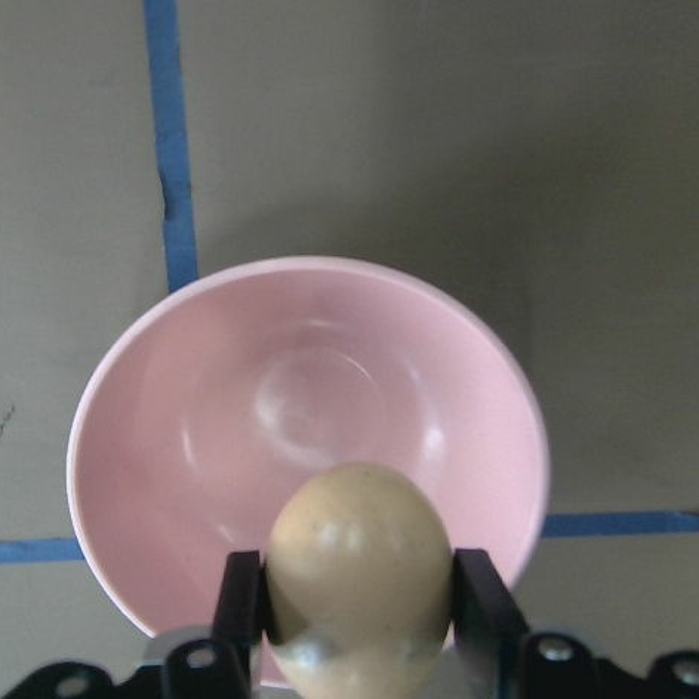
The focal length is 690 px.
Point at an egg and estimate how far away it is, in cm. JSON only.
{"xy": [359, 554], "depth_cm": 14.0}
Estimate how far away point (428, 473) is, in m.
0.234
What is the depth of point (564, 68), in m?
0.213
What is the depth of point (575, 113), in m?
0.216
